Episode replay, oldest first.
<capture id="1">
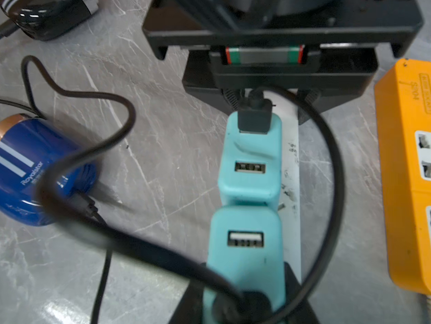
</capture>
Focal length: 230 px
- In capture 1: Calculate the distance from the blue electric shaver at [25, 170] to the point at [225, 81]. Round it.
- 14 cm
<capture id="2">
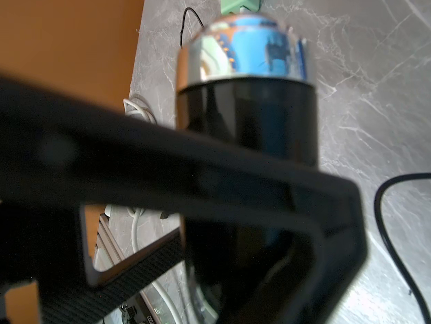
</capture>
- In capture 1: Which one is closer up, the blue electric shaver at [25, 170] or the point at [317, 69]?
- The point at [317, 69]
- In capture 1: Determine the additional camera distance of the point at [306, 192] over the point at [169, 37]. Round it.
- 8 cm
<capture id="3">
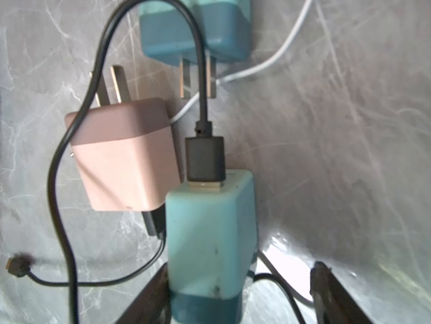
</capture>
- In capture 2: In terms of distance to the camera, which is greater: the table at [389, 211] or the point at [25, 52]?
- The point at [25, 52]
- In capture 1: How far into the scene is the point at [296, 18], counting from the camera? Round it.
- 8 cm
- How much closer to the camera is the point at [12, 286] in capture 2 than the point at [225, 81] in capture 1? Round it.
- 3 cm
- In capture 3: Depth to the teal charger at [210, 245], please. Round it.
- 8 cm
